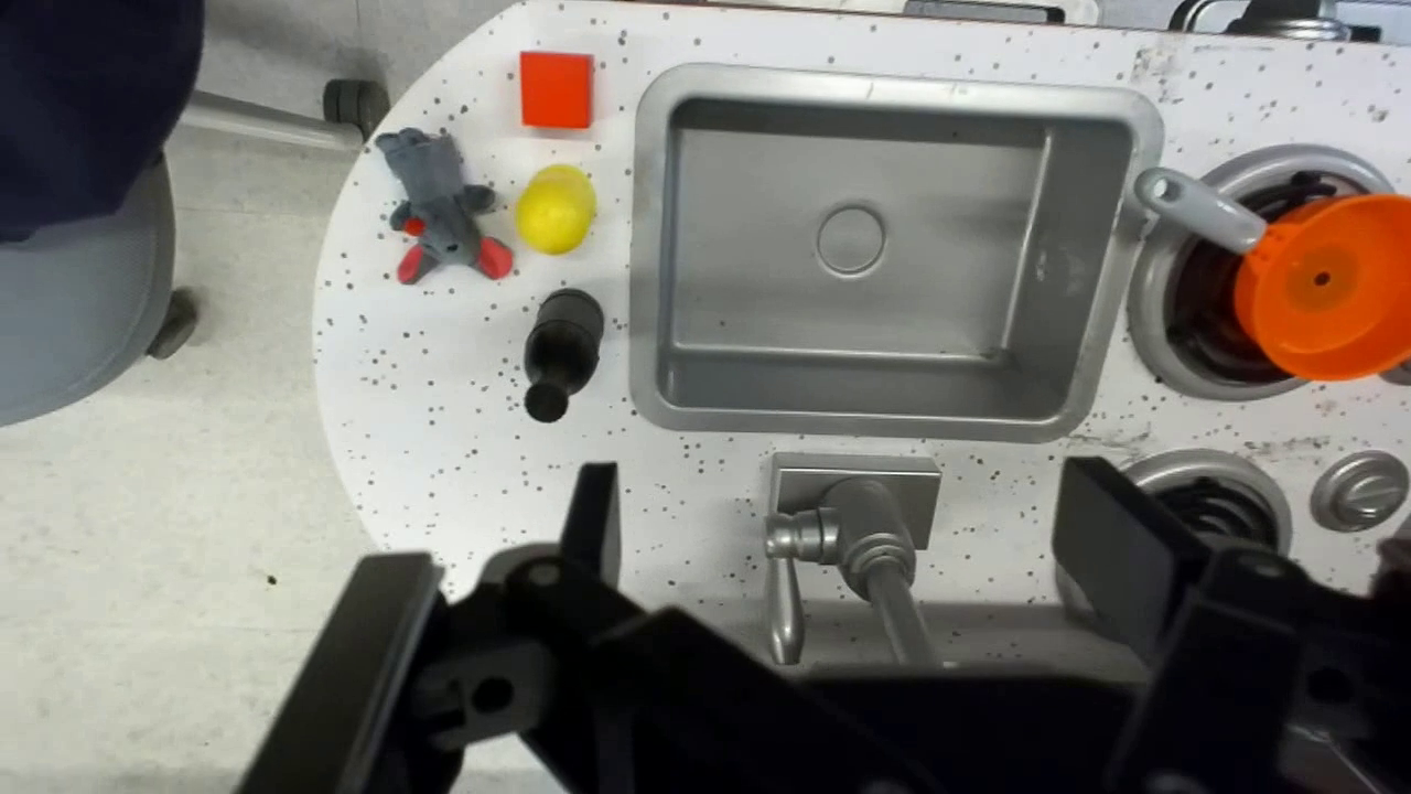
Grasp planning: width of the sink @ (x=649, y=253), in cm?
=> 24.9 cm
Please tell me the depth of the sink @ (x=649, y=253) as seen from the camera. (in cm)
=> 39.5 cm
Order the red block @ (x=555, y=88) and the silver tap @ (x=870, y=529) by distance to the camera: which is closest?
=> the red block
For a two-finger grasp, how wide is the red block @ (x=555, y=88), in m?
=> 0.030 m
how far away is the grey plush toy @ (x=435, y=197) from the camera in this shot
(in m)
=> 0.358 m
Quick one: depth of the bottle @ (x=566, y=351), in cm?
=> 33.7 cm
